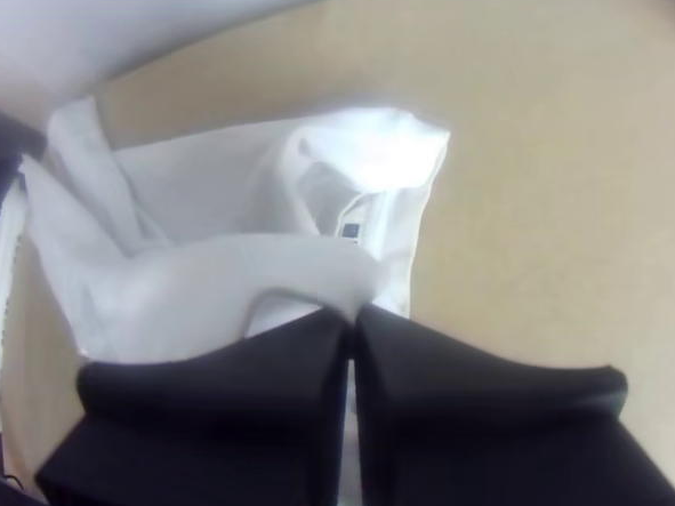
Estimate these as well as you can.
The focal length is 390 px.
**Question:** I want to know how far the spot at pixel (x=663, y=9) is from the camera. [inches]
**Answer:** ~5.7 inches

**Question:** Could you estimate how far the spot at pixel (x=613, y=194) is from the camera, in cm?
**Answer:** ~15.5 centimeters

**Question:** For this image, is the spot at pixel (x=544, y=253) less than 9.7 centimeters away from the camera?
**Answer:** No

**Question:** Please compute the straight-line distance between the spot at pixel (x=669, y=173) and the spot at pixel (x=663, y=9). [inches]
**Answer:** ~4.7 inches

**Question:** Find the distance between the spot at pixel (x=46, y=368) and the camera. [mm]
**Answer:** ~393 millimeters

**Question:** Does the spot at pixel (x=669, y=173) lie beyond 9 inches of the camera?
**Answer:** No

